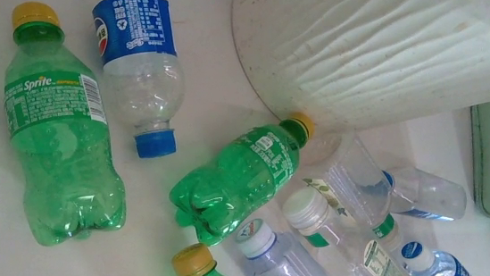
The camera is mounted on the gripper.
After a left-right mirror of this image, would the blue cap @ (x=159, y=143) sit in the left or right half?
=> right
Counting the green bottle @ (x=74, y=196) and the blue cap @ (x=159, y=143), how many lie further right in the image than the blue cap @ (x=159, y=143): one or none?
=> none
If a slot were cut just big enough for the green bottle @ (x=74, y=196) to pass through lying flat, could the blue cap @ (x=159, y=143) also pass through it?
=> yes
